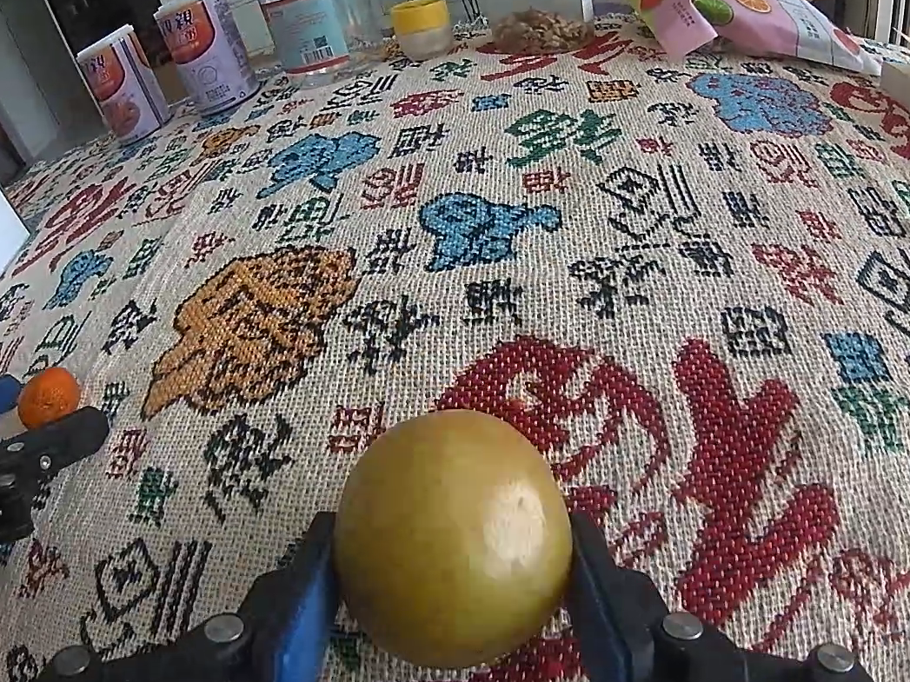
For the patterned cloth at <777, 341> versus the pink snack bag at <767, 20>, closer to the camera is the patterned cloth.
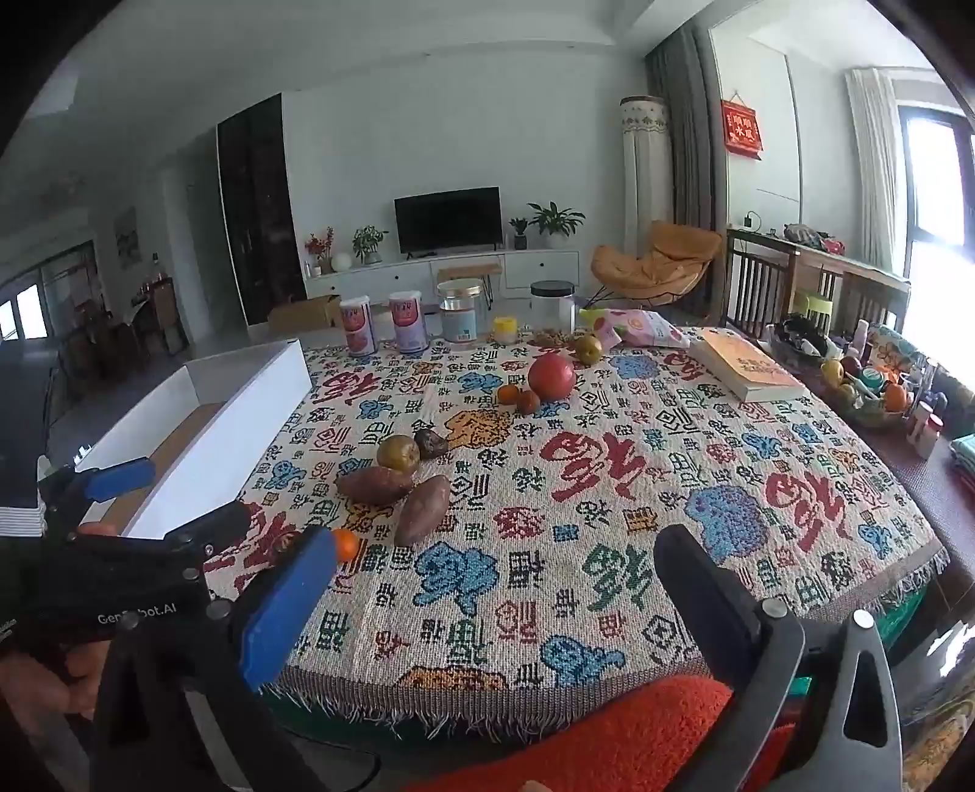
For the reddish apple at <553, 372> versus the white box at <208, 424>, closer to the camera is the white box.
